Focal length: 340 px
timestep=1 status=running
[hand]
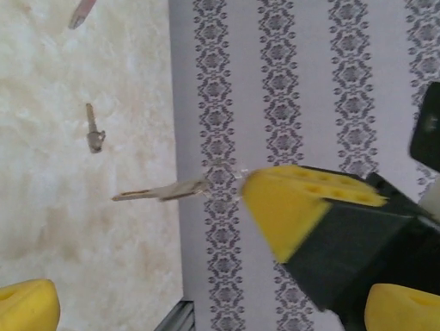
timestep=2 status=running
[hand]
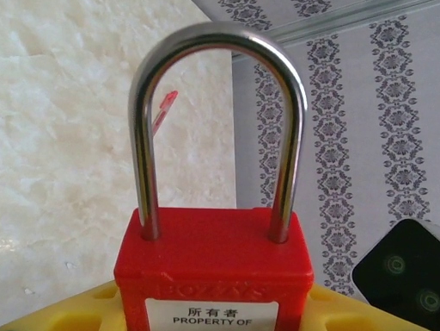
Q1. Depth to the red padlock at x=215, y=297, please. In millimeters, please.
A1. 68

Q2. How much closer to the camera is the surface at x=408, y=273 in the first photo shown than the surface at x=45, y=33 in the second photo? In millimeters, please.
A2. 222

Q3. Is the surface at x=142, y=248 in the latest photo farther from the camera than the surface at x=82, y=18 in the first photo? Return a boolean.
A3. false

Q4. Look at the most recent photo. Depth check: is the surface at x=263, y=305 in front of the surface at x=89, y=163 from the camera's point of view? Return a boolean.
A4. true

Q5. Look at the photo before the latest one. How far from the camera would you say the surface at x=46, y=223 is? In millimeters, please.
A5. 277

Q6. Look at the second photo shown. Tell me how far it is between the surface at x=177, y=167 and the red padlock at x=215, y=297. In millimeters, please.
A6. 511

